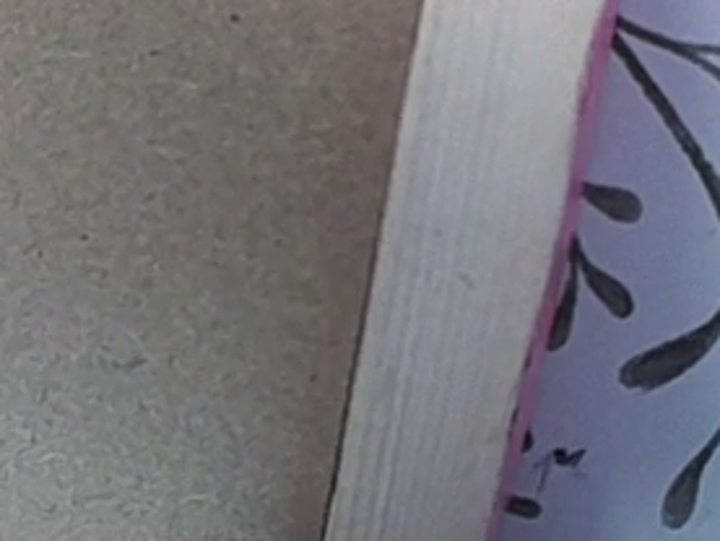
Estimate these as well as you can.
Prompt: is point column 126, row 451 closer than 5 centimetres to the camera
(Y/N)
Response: N

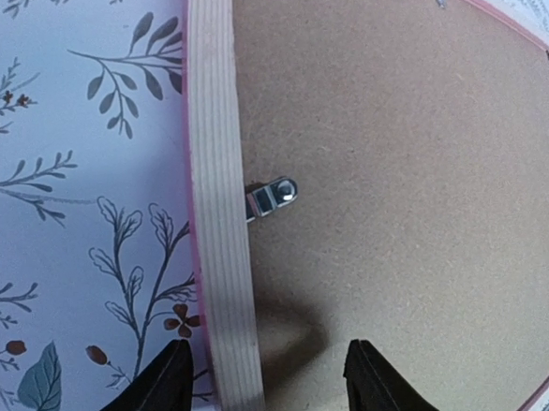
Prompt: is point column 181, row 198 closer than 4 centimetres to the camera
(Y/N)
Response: N

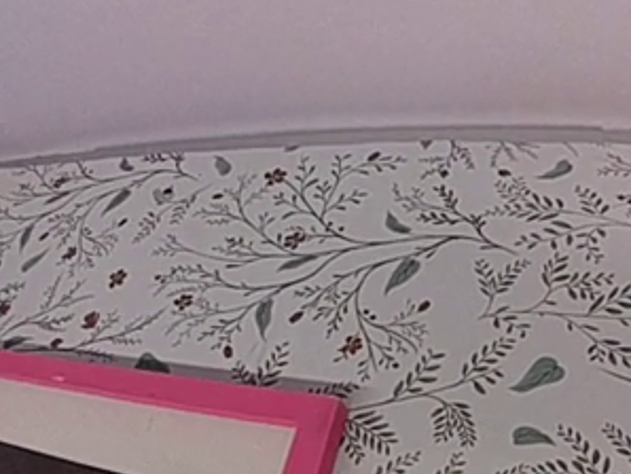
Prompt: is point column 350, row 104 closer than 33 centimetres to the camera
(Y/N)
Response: N

